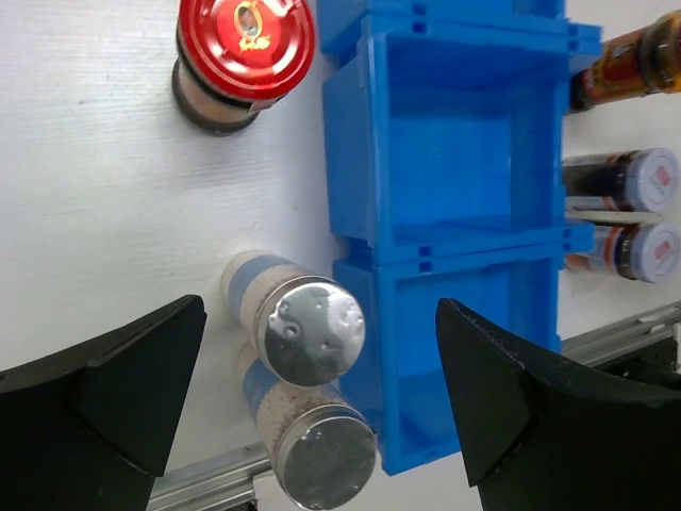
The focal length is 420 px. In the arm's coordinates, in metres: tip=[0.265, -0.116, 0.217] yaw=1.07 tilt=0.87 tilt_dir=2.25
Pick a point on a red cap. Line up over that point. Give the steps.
Red cap: at (251, 47)
Going straight down, the gripper lands at: (222, 256)
Gap right in the picture ≈ -0.007 m, after correcting for the viewing angle (in raw pixels, the point is right of the landing spot)
Gap up in the picture ≈ 0.113 m
Picture right, in the arm's axes = (cos(yaw), sin(yaw)) = (cos(1.07), sin(1.07)) = (0.480, 0.877)
Picture up, in the arm's axes = (-sin(yaw), cos(yaw)) = (-0.877, 0.480)
Move = gap right × picture right + gap up × picture up = -0.007 × (0.480, 0.877) + 0.113 × (-0.877, 0.480) = (-0.102, 0.048) m
Goal = tip + move = (0.265, -0.116) + (-0.102, 0.048) = (0.163, -0.068) m
Distance to move = √((-0.102)² + 0.048²) = 0.113 m
Lined up to begin with (within 0.02 m)? 0.113 ≥ 0.02, so no
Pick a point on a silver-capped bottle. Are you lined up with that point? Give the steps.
Silver-capped bottle: at (303, 324)
Going straight down, the gripper lands at: (222, 256)
Gap right in the picture ≈ 0.016 m
Gap up in the picture ≈ -0.022 m
Picture right, in the arm's axes = (cos(yaw), sin(yaw)) = (cos(1.07), sin(1.07)) = (0.480, 0.877)
Picture up, in the arm's axes = (-sin(yaw), cos(yaw)) = (-0.877, 0.480)
Move = gap right × picture right + gap up × picture up = 0.016 × (0.480, 0.877) + (-0.022) × (-0.877, 0.480) = (0.027, 0.003) m
Goal = tip + move = (0.265, -0.116) + (0.027, 0.003) = (0.292, -0.113) m
Distance to move = √(0.027² + 0.003²) = 0.027 m
Lined up (within 0.02 m)? 0.027 ≥ 0.02, so no
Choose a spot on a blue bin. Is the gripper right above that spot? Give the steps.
Blue bin: at (396, 385)
Going straight down, the gripper lands at: (222, 256)
Gap right in the picture ≈ 0.096 m
Gap up in the picture ≈ -0.082 m
Picture right, in the arm's axes = (cos(yaw), sin(yaw)) = (cos(1.07), sin(1.07)) = (0.480, 0.877)
Picture up, in the arm's axes = (-sin(yaw), cos(yaw)) = (-0.877, 0.480)
Move = gap right × picture right + gap up × picture up = 0.096 × (0.480, 0.877) + (-0.082) × (-0.877, 0.480) = (0.118, 0.045) m
Goal = tip + move = (0.265, -0.116) + (0.118, 0.045) = (0.383, -0.071) m
Distance to move = √(0.118² + 0.045²) = 0.126 m
Lined up (within 0.02 m)? 0.126 ≥ 0.02, so no
